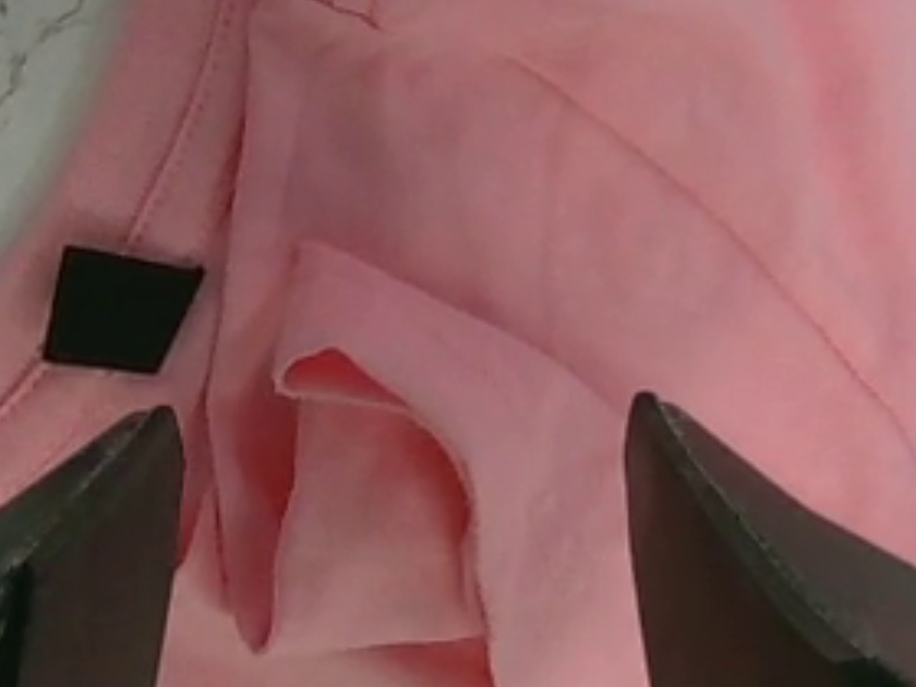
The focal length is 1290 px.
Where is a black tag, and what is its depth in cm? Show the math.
Position in the image: (119, 309)
Opposite edges: (54, 302), (180, 324)
Size in pixels = sqrt((180 - 54)^2 + (324 - 302)^2) = 128 px
True size: about 1.8 cm
Distance = focal length * true size / size in pixels = 1290 * 1.8 / 128 = 18.1 cm
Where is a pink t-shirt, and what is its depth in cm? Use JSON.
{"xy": [547, 93], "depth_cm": 19.6}
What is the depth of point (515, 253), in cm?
20.2
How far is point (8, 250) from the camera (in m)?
0.170
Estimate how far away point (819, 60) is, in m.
0.217
